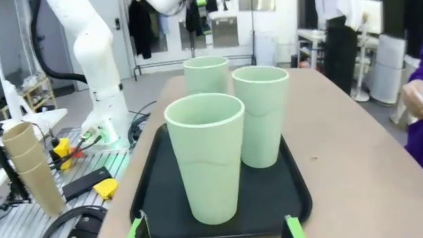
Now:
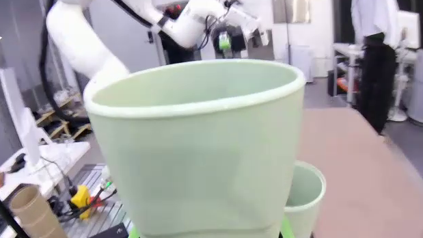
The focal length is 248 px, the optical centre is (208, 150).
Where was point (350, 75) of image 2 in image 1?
[313, 58]
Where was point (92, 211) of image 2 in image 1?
[73, 162]
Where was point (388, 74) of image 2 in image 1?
[349, 53]
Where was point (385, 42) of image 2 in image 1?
[346, 24]
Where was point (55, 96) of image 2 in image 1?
[25, 80]
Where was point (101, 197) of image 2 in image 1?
[82, 147]
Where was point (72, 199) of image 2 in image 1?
[54, 149]
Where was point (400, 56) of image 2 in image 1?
[362, 40]
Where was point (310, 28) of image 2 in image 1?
[275, 15]
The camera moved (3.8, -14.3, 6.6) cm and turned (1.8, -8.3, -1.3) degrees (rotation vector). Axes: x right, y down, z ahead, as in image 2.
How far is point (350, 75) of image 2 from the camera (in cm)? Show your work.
In image 1: (313, 58)
Lens distortion: too large to triangulate
Depth ≈ 241.4 cm
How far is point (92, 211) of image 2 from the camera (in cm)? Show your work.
In image 1: (73, 162)
Lens distortion: too large to triangulate
Depth ≈ 74.2 cm
